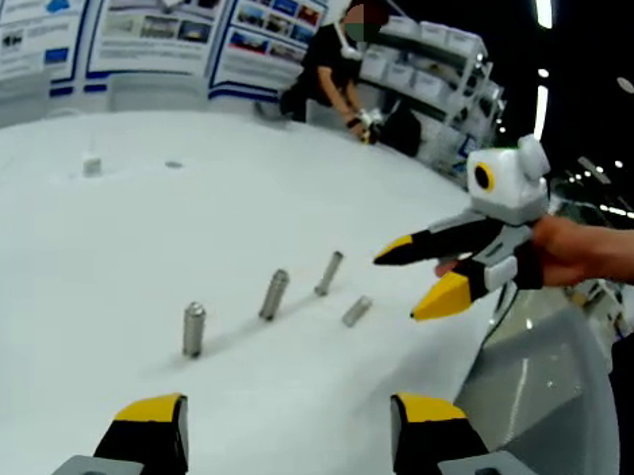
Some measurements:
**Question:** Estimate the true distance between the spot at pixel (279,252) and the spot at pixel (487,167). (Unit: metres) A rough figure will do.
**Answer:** 0.27 metres

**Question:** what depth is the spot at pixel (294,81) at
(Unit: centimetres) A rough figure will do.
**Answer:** 254 centimetres

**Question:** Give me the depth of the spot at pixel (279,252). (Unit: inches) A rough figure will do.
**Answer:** 15 inches

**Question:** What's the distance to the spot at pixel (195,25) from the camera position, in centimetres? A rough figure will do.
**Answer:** 157 centimetres

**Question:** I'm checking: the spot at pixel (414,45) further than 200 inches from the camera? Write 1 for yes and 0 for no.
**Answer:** 0

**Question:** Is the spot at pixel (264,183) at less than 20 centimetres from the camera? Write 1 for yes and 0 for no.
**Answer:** 0

